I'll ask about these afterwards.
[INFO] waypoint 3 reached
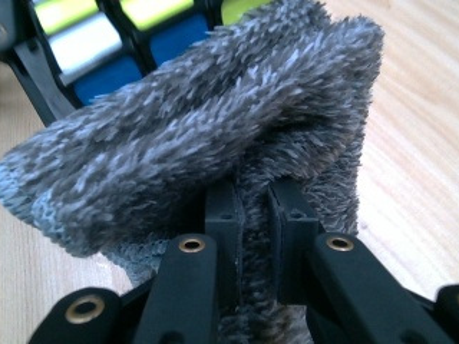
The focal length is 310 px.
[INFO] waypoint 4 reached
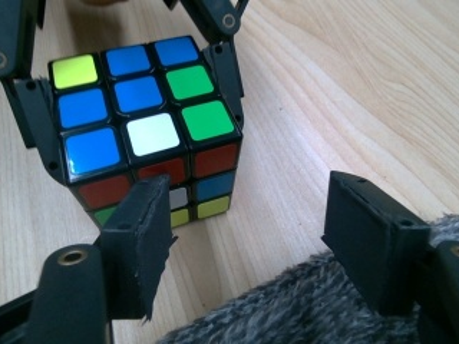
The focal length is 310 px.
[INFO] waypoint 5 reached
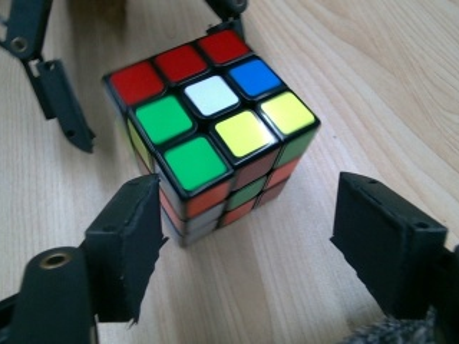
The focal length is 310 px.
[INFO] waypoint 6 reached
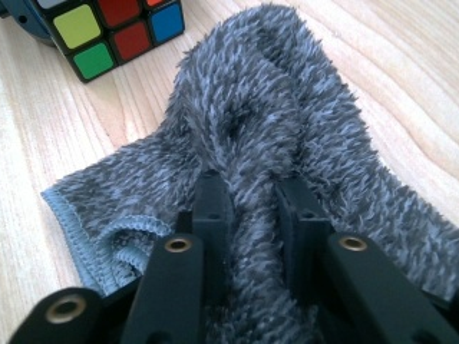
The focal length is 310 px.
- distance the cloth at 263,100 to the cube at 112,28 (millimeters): 79
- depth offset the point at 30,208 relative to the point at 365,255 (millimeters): 54
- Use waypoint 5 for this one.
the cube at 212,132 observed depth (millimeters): 102
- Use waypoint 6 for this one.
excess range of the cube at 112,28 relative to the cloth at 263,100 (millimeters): 34
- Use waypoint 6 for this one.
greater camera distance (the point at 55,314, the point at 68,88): point at 68,88
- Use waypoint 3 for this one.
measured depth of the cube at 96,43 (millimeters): 96
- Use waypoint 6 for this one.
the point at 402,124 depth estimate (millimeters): 132
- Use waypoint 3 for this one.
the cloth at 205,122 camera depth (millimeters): 80
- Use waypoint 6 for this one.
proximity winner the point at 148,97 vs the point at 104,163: point at 104,163
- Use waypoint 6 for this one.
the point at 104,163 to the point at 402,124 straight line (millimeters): 119
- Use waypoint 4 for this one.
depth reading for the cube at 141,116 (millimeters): 87
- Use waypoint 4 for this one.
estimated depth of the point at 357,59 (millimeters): 214
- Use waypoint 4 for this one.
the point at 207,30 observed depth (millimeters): 122
